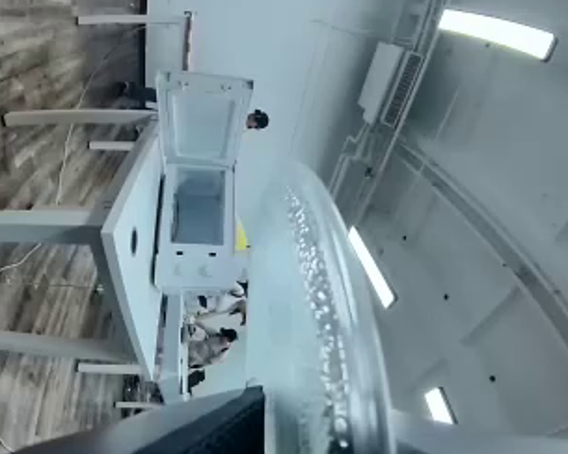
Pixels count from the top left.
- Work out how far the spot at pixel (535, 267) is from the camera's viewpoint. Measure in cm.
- 190 centimeters
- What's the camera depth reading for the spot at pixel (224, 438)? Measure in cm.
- 7 centimeters
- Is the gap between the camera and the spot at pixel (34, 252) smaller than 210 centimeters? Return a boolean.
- true
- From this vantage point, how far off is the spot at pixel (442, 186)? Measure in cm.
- 301 centimeters
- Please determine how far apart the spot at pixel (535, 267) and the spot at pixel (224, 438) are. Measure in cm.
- 282 centimeters
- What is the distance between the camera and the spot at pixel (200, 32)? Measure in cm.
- 277 centimeters
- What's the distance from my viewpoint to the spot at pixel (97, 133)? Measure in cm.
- 183 centimeters
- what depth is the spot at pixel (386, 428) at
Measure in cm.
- 6 centimeters
